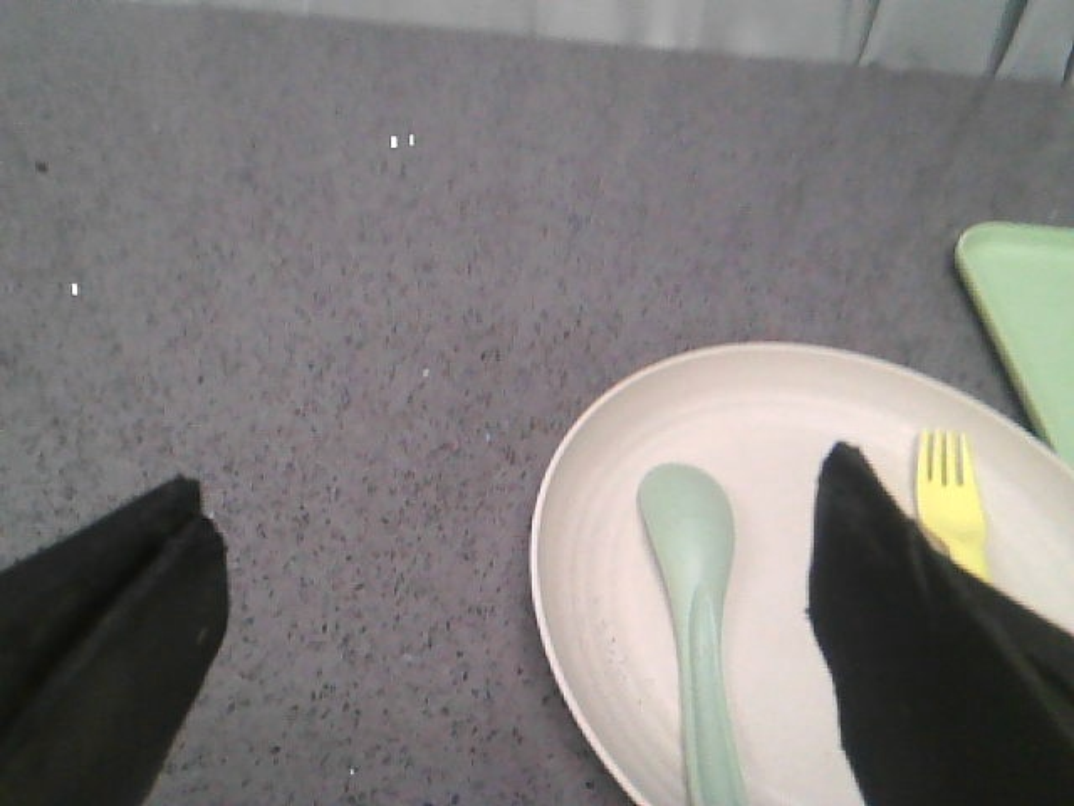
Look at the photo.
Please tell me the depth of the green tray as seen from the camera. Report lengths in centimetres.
That's 46.6 centimetres.
